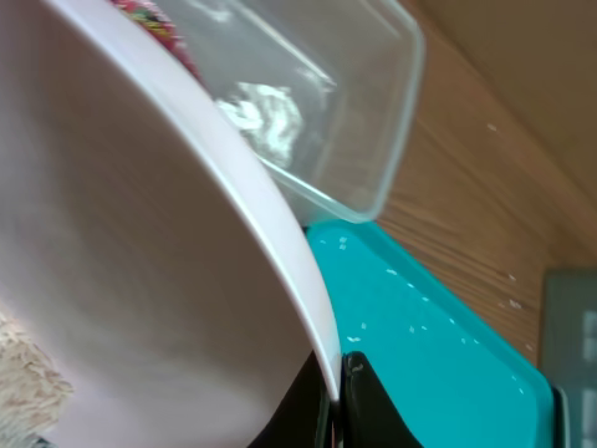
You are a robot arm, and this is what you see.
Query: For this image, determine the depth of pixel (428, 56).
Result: It's 494 mm away.
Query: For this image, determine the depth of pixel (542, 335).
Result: It's 513 mm away.
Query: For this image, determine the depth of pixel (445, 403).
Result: It's 394 mm away.
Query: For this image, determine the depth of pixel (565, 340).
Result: It's 487 mm away.
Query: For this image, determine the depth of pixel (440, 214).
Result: It's 450 mm away.
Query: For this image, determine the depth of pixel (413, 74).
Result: It's 300 mm away.
